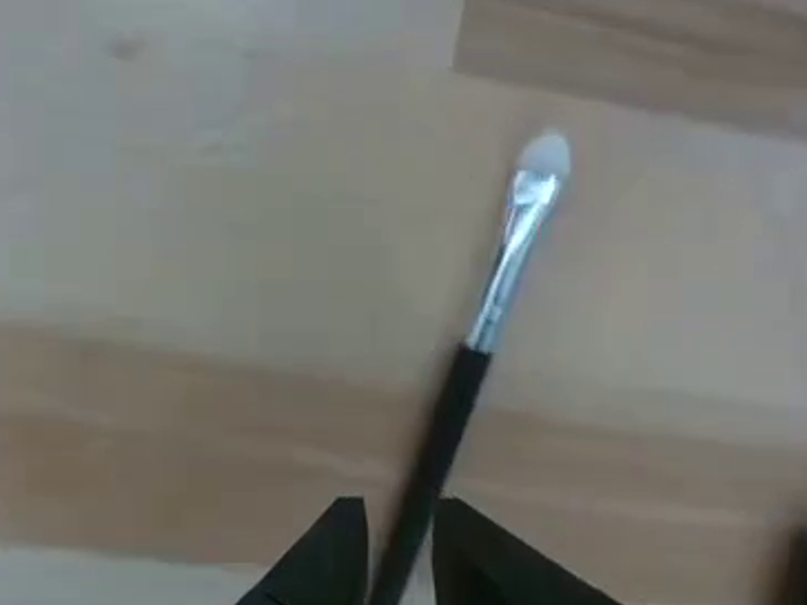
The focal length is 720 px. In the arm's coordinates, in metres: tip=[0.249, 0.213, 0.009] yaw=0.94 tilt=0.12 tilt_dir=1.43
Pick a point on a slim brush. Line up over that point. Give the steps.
Slim brush: at (473, 362)
Where the gripper would land: (373, 458)
Offset right in the image: about 0.018 m
Offset up in the image: about 0.018 m
Image right, in the arm's axes = (cos(yaw), sin(yaw)) = (cos(0.94), sin(0.94)) = (0.590, 0.808)
Image up, in the arm's axes = (-sin(yaw), cos(yaw)) = (-0.808, 0.590)
Move = offset right * image right + offset up * image up = 0.018 * (0.590, 0.808) + 0.018 * (-0.808, 0.590) = (-0.004, 0.025) m
New position = tip + move = (0.249, 0.213) + (-0.004, 0.025) = (0.245, 0.238) m
Distance to move = sqrt((-0.004)^2 + 0.025^2) = 0.025 m
Lined up already (within 0.02 m)? 0.025 >= 0.02, so no
